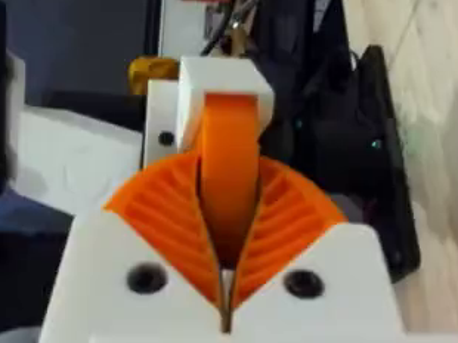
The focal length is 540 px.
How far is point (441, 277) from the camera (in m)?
0.344
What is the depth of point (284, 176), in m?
0.153
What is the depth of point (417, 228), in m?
0.377
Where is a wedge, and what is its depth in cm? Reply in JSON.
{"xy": [229, 172], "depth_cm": 14.9}
